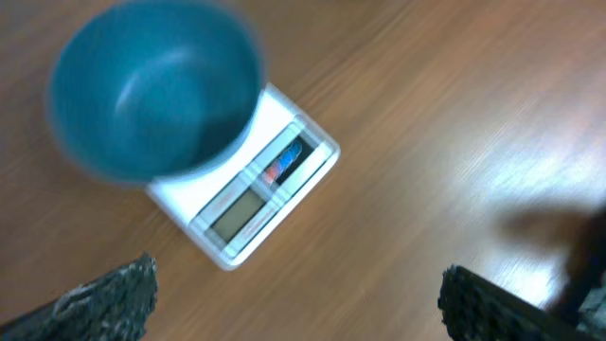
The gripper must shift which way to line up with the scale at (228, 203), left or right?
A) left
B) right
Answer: A)
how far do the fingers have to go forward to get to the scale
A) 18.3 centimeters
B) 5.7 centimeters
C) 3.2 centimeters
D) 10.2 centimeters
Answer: A)
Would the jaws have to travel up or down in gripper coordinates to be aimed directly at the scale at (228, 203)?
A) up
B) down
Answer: B)
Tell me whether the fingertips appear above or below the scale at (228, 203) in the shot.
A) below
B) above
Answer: A)
